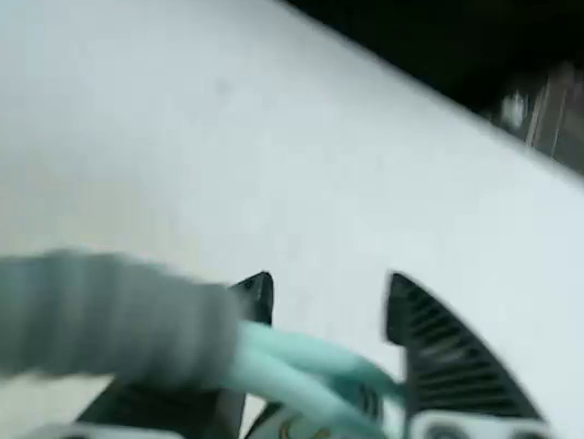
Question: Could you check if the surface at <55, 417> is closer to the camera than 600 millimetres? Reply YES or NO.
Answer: YES

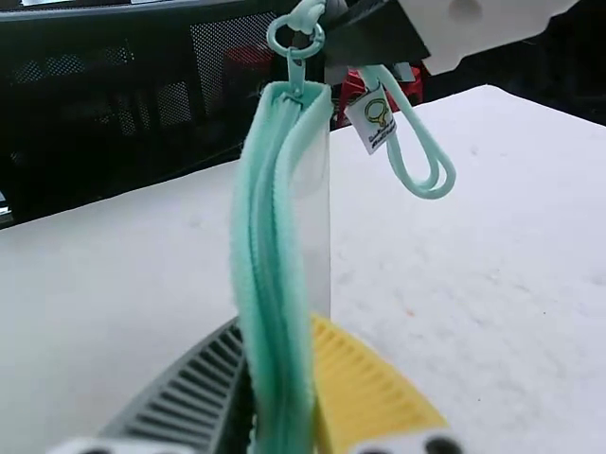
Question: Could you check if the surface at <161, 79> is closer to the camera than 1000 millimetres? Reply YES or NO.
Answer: YES

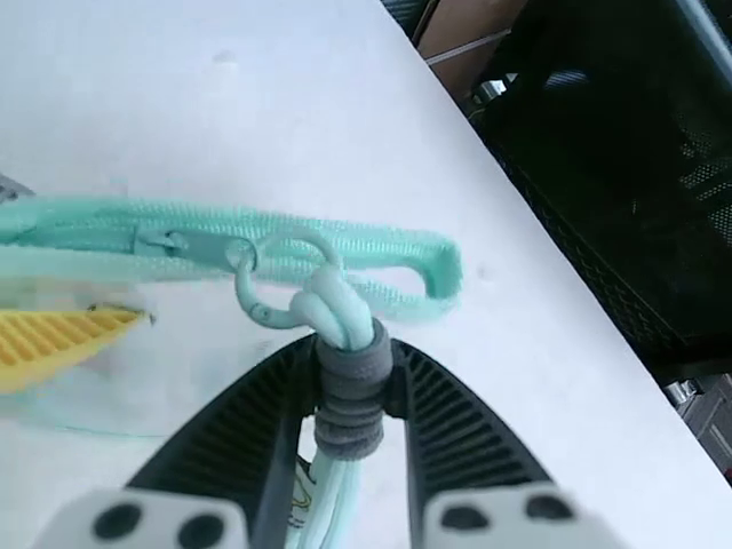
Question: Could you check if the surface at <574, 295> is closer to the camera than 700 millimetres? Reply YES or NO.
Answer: YES

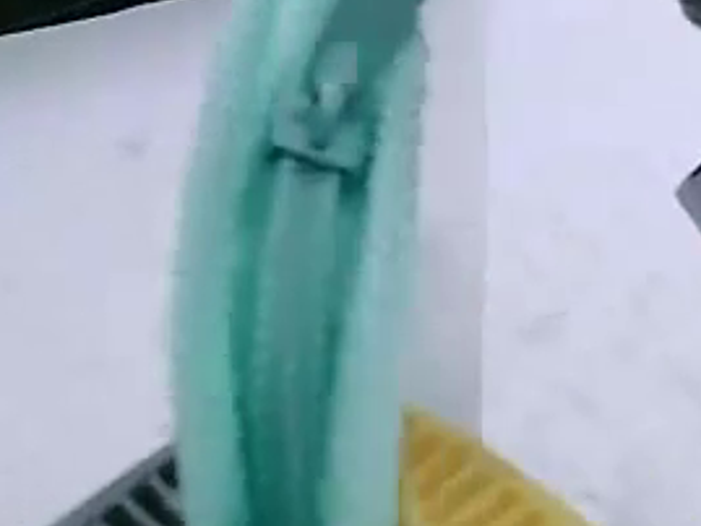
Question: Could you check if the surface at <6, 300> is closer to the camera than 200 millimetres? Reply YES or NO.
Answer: NO

